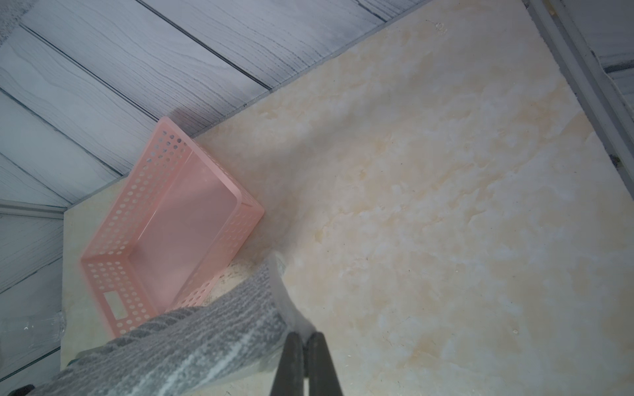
Estimate the distance between the camera and the spot at 124,89. Report lengths in millimetres. Tell me briefly.
Answer: Roughly 388 mm.
Estimate the distance between the camera and the spot at 65,201. Report lengths in millimetres. Tell me briefly.
Answer: Roughly 649 mm.
Estimate the distance between the camera and the spot at 284,322. Report lengths in millimetres. Tell me briefly.
Answer: Roughly 105 mm.
Estimate the distance between the camera and the spot at 149,216. Report lengths in millimetres. Tell me briefly.
Answer: Roughly 488 mm.
Estimate the distance between the camera and the spot at 401,175. Report lengths in millimetres. Tell me briefly.
Answer: Roughly 323 mm.
Estimate the distance between the camera and the spot at 210,187. Report lengths in millimetres. Tell me briefly.
Answer: Roughly 442 mm.
